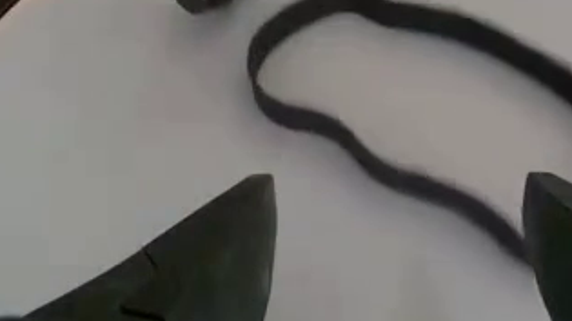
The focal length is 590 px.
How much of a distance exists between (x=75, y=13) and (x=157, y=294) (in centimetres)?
20.9

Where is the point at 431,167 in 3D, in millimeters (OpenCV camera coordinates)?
(46, 2, 185)

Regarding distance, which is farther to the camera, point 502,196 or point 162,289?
point 502,196

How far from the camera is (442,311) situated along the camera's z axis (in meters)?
0.164

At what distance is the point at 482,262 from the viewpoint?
168 mm

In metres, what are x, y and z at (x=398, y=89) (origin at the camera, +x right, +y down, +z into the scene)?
(0.039, -0.025, 0.202)

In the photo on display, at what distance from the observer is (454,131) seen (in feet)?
0.624

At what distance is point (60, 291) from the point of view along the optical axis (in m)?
0.187

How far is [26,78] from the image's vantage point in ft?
0.765

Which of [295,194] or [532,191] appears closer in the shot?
[532,191]

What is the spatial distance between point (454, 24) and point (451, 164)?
59mm

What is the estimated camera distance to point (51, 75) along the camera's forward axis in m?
0.232

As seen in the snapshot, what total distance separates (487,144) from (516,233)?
1.22 inches

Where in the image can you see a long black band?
(449,116)

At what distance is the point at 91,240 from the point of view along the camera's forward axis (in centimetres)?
19.3

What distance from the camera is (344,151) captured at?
19.4 cm

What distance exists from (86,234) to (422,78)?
0.397ft

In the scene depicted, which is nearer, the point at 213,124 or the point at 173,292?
the point at 173,292
